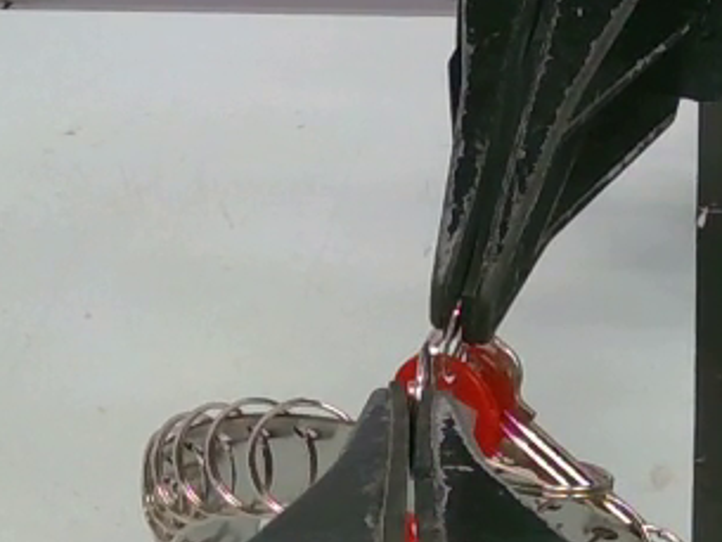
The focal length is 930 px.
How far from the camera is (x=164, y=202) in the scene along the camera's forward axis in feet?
2.15

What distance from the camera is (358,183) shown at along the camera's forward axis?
2.098 ft

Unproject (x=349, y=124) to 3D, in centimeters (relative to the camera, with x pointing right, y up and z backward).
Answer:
(-0.8, 10.8, -69.0)

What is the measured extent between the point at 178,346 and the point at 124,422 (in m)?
0.06

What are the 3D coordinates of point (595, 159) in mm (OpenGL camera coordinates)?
(49, 23, -192)

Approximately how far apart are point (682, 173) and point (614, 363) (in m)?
0.17

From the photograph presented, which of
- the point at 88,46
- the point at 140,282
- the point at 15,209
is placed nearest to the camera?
the point at 140,282

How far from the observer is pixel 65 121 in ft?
2.44

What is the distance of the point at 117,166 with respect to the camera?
0.69m

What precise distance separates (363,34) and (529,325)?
1.127 feet

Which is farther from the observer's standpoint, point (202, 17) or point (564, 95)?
point (202, 17)

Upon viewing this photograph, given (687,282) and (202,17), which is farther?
(202,17)

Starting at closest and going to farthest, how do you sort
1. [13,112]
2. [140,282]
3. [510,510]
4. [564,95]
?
[510,510] < [564,95] < [140,282] < [13,112]

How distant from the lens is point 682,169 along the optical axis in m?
0.61

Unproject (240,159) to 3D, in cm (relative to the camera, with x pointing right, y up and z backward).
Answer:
(-8.6, 8.0, -67.7)

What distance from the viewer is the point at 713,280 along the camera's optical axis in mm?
536

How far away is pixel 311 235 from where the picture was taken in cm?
60.8

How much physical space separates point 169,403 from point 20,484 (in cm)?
8.8

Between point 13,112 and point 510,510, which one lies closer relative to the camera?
point 510,510

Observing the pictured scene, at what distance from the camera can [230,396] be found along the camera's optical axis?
20.57 inches

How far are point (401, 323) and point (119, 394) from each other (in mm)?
167

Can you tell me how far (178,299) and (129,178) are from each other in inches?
5.42

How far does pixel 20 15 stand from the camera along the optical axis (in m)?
0.87
